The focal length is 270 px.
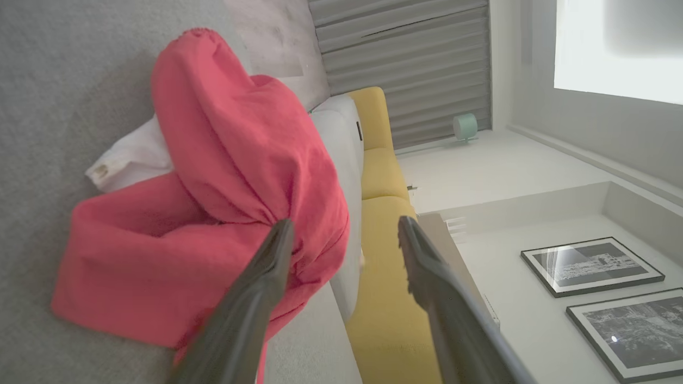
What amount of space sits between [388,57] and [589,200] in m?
2.628

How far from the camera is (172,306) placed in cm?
13.9

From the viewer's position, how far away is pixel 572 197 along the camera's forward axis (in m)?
1.945

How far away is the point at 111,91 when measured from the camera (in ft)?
0.498

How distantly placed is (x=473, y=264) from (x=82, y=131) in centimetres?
208.1

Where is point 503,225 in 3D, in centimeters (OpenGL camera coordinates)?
(129.7, -26.7, -208.4)

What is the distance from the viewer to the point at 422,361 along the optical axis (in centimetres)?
82.4

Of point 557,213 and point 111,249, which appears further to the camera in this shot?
point 557,213

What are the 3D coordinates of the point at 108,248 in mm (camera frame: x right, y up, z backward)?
(-91, -22, -101)

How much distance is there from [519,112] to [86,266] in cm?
417.7

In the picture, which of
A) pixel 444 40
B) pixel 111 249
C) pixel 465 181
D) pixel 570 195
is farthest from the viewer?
pixel 444 40

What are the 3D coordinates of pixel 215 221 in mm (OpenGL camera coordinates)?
(-70, -17, -147)

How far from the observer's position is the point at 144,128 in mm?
146

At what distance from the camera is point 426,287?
0.257ft

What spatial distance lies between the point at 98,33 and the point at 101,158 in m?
0.081

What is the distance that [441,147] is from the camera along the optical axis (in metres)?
3.421

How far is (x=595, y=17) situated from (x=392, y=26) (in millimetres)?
1970

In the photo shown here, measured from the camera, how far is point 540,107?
294.4 cm

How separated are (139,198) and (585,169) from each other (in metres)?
2.900

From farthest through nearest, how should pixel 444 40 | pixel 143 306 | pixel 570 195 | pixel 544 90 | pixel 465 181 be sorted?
pixel 444 40 > pixel 544 90 > pixel 465 181 > pixel 570 195 > pixel 143 306

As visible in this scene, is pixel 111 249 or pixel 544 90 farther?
pixel 544 90

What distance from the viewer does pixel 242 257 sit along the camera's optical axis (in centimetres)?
13.6

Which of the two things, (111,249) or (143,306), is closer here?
(111,249)
